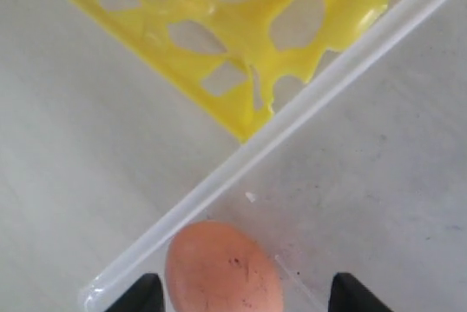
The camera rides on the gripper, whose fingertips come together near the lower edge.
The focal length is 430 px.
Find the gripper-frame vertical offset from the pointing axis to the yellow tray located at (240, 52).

The gripper should go 0.063 m up.

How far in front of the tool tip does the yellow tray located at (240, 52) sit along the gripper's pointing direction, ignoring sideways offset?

Looks like 0.077 m.

